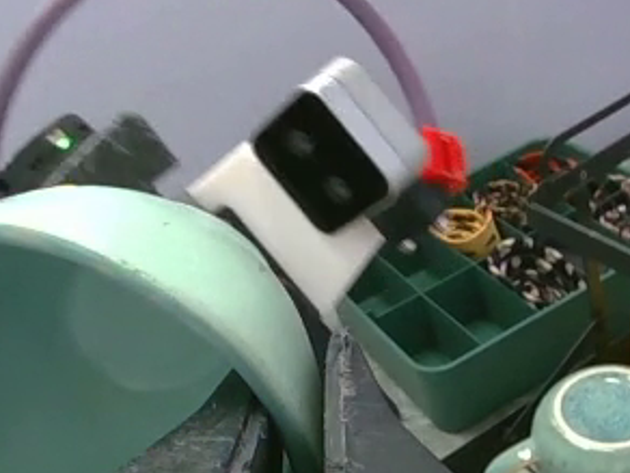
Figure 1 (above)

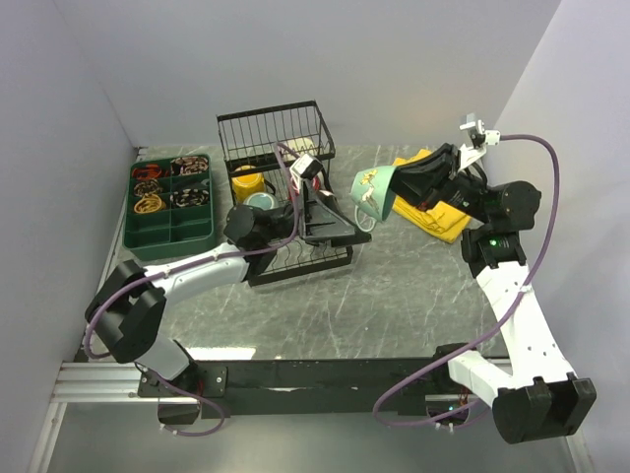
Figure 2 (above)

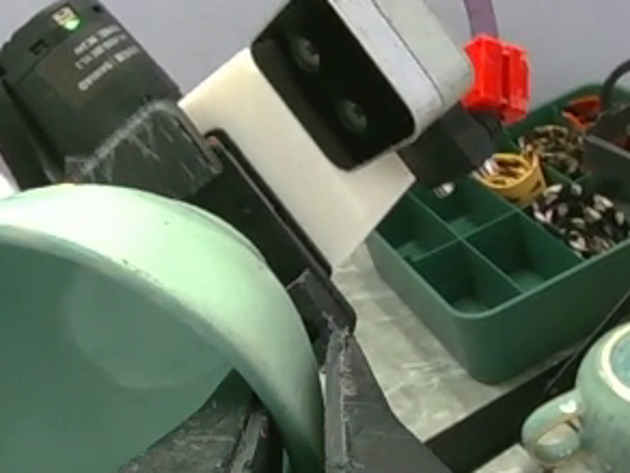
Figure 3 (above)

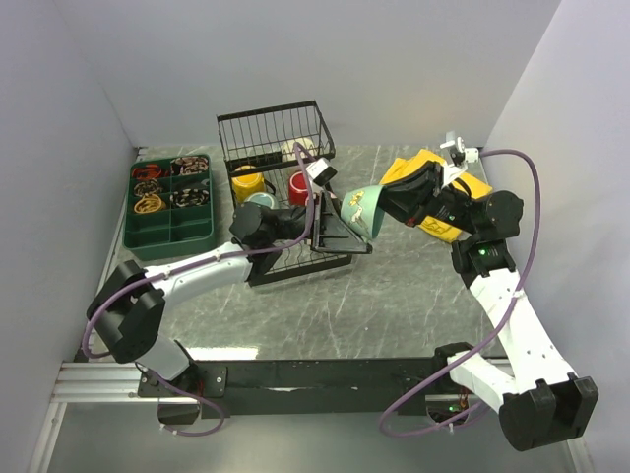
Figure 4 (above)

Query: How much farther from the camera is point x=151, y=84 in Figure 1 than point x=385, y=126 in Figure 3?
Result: 64.0 centimeters
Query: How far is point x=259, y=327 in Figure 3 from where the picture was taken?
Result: Approx. 11.7 centimeters
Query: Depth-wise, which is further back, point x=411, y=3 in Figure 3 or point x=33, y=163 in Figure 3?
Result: Point x=33, y=163 in Figure 3
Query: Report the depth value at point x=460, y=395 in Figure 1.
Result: Approx. 68.0 centimeters
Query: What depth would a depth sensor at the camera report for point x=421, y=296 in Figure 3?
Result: Approx. 71.3 centimeters
